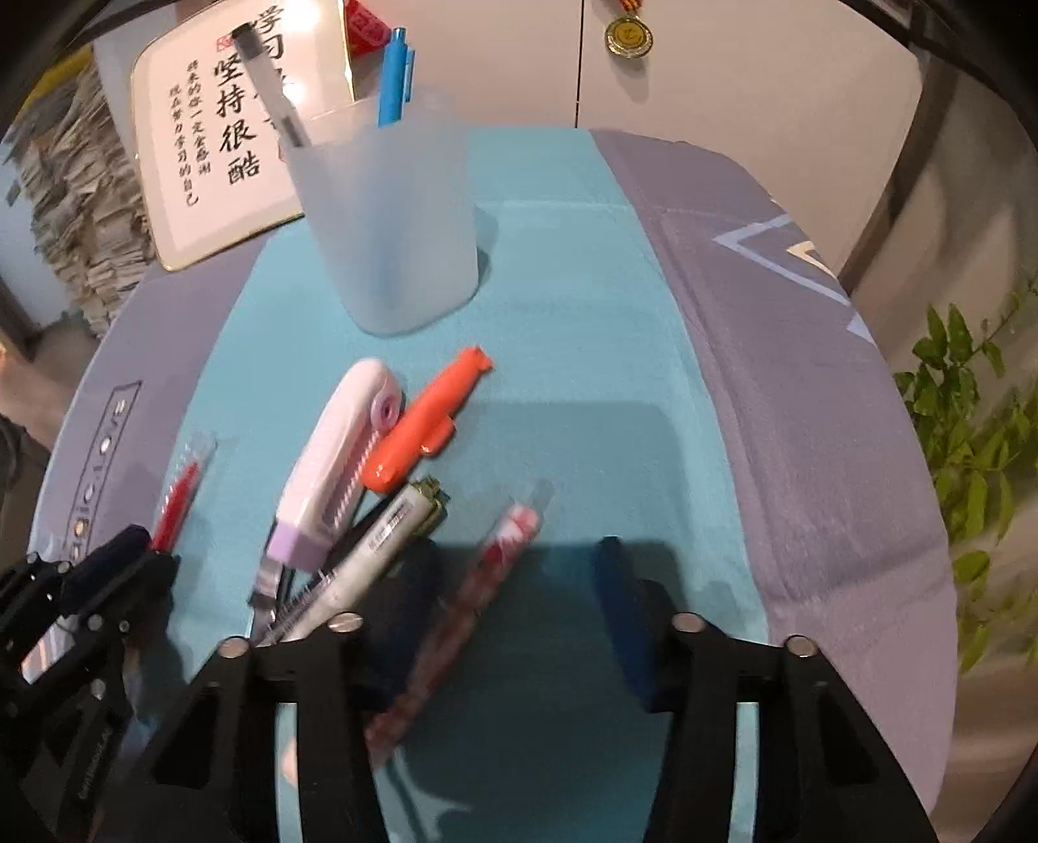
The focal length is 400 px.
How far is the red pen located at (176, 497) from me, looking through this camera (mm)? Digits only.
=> 127
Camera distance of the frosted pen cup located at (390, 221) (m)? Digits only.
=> 0.122
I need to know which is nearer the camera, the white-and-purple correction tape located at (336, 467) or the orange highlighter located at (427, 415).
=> white-and-purple correction tape
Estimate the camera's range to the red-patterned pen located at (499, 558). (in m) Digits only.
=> 0.120
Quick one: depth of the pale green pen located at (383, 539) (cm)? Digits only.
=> 11.4
